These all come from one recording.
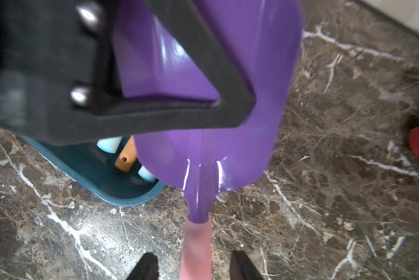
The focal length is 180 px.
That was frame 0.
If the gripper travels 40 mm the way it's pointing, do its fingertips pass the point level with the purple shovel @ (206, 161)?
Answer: Yes
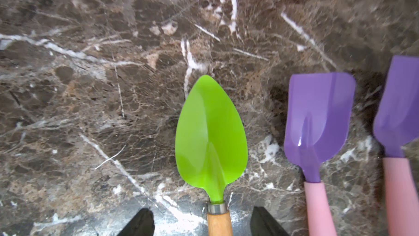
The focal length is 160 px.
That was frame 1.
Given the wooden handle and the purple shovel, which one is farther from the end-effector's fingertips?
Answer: The purple shovel
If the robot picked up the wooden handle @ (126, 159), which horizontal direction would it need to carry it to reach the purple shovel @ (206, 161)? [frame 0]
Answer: Right
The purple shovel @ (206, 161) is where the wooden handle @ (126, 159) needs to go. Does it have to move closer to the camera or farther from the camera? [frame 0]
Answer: Closer
